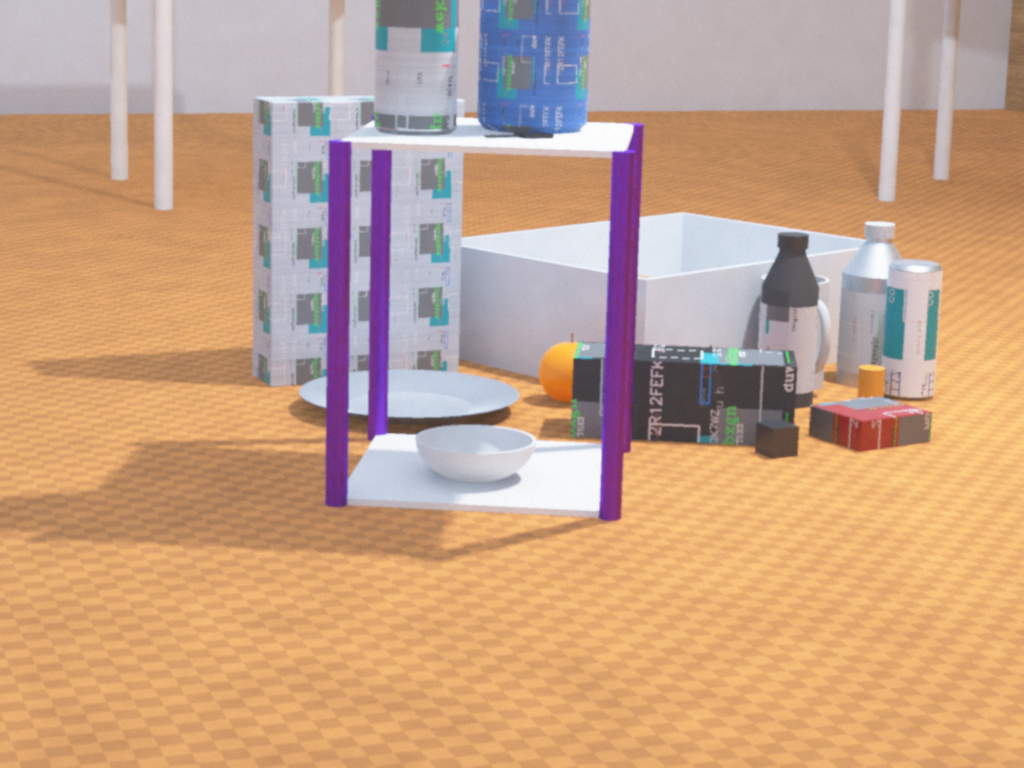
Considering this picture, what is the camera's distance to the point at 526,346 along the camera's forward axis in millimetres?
2215

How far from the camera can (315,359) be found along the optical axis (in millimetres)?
2143

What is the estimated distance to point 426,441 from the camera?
1.807 m

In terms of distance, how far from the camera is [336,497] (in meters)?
1.706

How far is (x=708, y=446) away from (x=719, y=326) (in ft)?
0.868

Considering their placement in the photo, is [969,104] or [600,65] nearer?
[600,65]

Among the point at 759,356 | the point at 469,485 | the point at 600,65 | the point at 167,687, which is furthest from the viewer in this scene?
the point at 600,65

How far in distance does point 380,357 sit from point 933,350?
0.580 metres

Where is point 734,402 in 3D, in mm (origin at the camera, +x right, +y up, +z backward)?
(198, -16, -1941)

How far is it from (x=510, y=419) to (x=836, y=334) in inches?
18.28

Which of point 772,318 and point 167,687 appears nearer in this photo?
point 167,687

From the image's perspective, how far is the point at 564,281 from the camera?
216.5 cm

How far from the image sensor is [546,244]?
240.7 centimetres

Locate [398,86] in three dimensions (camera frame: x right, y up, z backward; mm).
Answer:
(-89, 232, -1700)

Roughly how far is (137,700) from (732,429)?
798mm

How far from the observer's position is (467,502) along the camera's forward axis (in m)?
1.712

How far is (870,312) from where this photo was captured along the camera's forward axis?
2.180 metres

